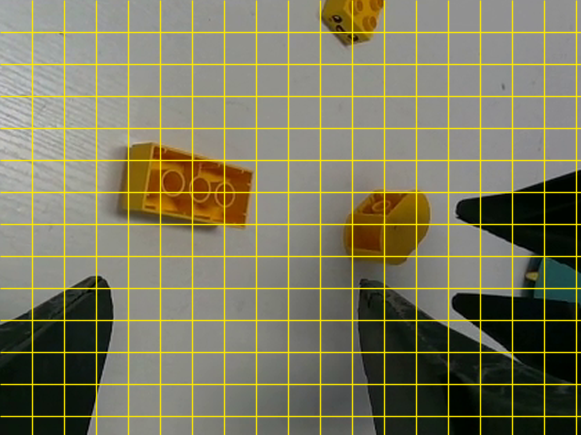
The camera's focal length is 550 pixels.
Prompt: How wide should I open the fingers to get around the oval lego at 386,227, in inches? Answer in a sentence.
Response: The width of the oval lego at 386,227 is 2.5 in.

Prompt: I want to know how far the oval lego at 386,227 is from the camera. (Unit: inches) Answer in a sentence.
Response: The range from the camera to the oval lego at 386,227 is 14.1 in.

